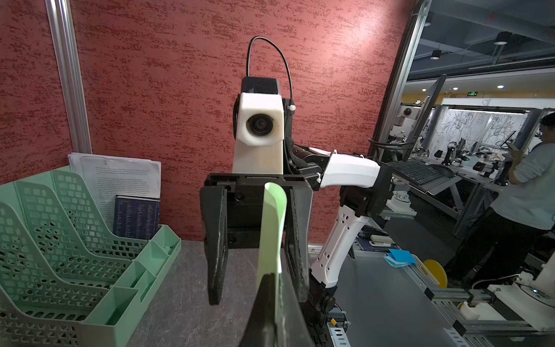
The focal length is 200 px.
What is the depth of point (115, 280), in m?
0.56
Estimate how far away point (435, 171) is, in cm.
79.2
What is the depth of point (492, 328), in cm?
61.4
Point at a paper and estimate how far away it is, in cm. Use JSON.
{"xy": [114, 176], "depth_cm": 62.2}
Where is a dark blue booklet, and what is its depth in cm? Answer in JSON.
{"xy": [136, 210], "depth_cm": 63.5}
